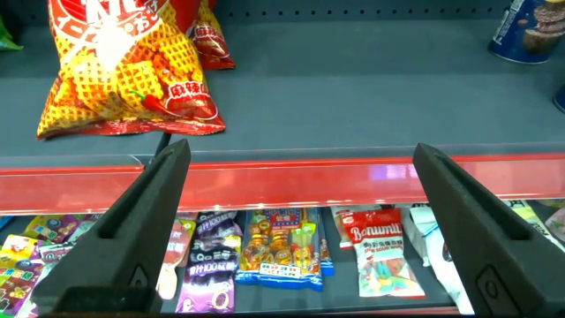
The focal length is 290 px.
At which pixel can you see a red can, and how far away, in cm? I can't find the red can in this picture.
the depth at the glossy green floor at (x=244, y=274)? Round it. This image doesn't seem to have a glossy green floor in it.
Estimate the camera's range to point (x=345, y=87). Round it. About 32 cm.
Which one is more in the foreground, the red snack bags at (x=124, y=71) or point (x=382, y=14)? The red snack bags at (x=124, y=71).
